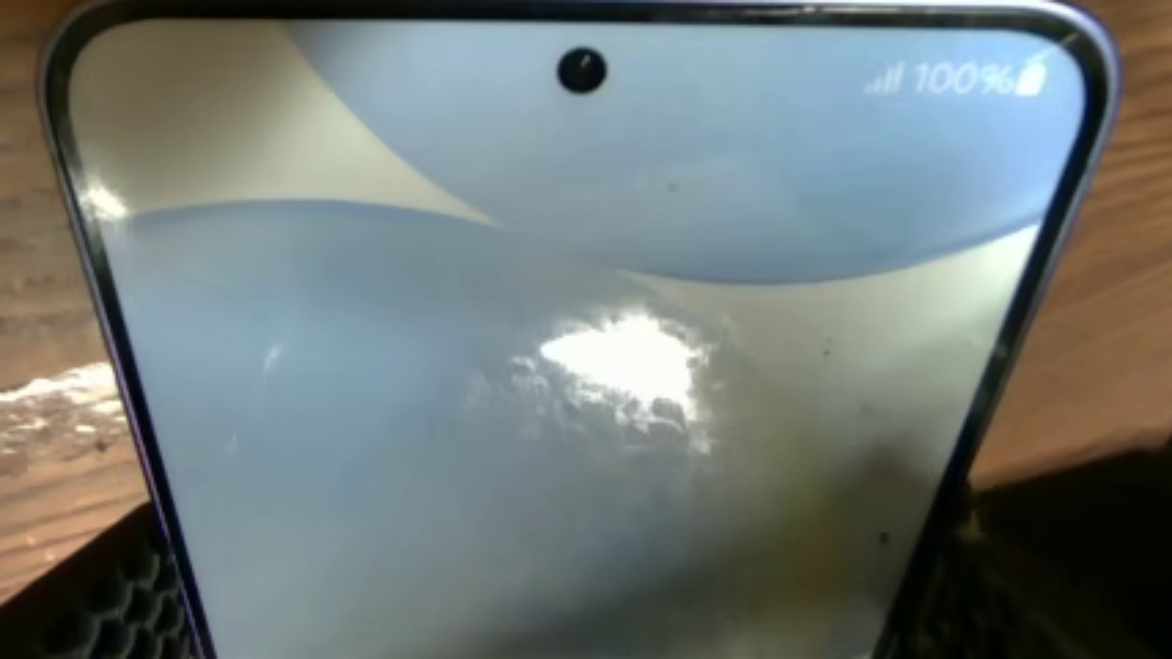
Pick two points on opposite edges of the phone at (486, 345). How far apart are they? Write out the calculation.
Actual size ≈ 7.4 cm
Opposite edges: (111, 345), (1016, 345)
Apparent size = 1016 − 111 = 905 px
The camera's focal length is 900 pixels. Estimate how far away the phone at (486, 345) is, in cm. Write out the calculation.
Distance from the camera = focal length × actual size ÷ apparent size = 900 × 7.4 ÷ 905 = 7.4 cm
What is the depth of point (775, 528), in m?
0.08
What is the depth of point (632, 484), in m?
0.08
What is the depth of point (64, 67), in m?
0.06
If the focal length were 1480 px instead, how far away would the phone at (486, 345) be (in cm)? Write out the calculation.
Distance from the camera = focal length × actual size ÷ apparent size = 1480 × 7.4 ÷ 905 = 12.1 cm
